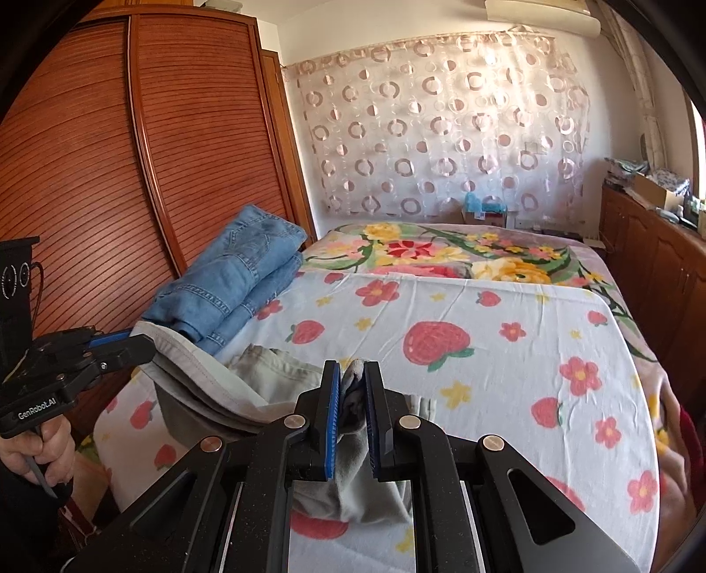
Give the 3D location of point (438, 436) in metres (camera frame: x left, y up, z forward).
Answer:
(-0.025, -0.038, 0.070)

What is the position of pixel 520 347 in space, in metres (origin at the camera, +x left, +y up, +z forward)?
(-0.180, -0.049, 0.253)

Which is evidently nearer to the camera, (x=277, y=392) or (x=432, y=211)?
(x=277, y=392)

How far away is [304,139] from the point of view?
6.271 ft

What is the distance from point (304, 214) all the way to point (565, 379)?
7.317 ft

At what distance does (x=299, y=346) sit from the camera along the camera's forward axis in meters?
0.329

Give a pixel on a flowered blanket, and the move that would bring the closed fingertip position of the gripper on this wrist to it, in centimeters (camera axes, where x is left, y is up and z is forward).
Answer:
[441, 255], offset (-35.6, 22.0, 92.4)

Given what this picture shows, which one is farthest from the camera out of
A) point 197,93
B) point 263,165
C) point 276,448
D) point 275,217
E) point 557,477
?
point 263,165

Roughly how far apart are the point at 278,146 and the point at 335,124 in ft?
2.840

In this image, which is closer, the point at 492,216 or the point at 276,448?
the point at 276,448

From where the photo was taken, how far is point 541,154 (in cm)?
126.9

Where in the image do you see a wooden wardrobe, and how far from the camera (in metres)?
[132,176], 0.588 metres

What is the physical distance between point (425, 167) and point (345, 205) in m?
0.715

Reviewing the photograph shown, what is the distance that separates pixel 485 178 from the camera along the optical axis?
156.6 cm

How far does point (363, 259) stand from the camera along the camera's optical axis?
1.126m

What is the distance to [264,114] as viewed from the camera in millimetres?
1018

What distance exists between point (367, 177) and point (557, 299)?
1.870 m

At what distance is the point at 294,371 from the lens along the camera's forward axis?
0.280 meters

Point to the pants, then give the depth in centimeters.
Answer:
(274,375), 27.5 centimeters

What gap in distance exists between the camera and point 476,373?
24.3 cm
